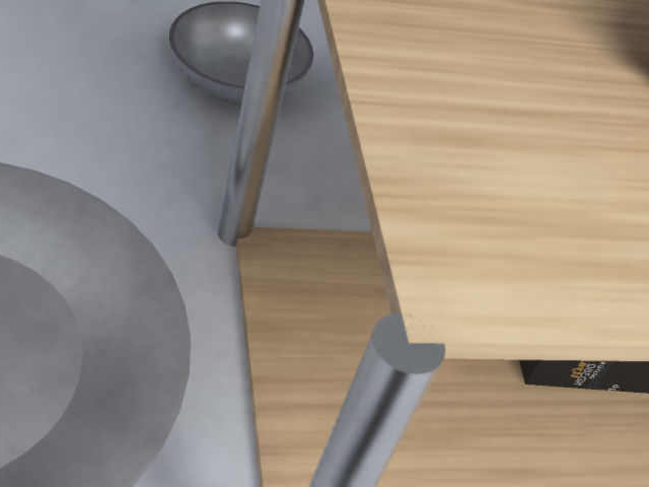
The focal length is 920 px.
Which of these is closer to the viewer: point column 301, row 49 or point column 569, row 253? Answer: point column 569, row 253
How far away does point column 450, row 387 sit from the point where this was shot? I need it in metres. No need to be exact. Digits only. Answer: 0.47
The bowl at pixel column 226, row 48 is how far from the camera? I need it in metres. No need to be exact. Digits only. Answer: 0.63
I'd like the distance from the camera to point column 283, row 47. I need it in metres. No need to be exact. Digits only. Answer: 0.42
